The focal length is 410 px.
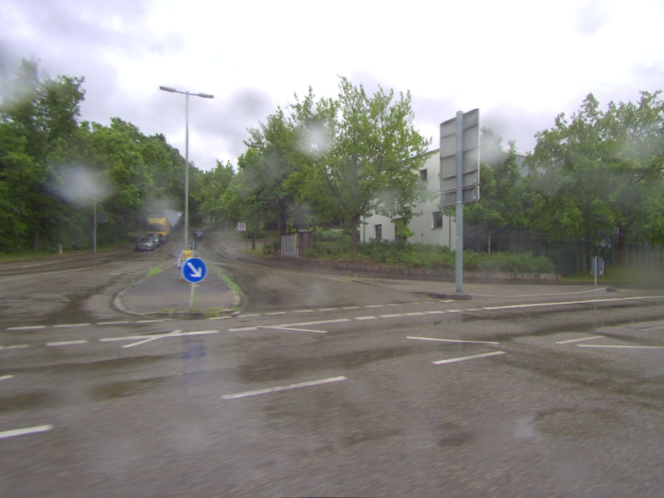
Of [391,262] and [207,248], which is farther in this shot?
[391,262]

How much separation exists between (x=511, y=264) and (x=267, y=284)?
20.9 m

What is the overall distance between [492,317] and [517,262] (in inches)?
750

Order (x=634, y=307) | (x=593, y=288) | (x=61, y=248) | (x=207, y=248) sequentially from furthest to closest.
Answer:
(x=61, y=248) > (x=593, y=288) > (x=634, y=307) > (x=207, y=248)

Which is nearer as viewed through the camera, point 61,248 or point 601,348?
point 601,348

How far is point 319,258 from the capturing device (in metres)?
31.3

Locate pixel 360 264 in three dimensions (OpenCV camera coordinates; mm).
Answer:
(1974, 1061, 28777)

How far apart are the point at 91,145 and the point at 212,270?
31264mm

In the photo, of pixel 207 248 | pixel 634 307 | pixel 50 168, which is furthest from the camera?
pixel 50 168

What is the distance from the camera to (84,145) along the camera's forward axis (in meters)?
34.8

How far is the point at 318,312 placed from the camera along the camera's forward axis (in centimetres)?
955

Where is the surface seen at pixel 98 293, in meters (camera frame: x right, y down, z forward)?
(-7.23, 1.32, 12.65)

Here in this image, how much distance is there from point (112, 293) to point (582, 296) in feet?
50.6

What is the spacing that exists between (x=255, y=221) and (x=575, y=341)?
45.4m

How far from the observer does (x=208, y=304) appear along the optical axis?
10.1m

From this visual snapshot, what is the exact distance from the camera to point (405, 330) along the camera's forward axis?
7.65m

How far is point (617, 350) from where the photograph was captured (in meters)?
6.29

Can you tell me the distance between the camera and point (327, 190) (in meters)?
35.7

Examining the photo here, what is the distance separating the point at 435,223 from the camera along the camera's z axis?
3478cm

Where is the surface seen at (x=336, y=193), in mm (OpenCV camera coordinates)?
(358, -4130, 31434)

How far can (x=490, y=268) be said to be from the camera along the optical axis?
1025 inches

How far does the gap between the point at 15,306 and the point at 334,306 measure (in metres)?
7.66

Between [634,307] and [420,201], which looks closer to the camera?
[634,307]
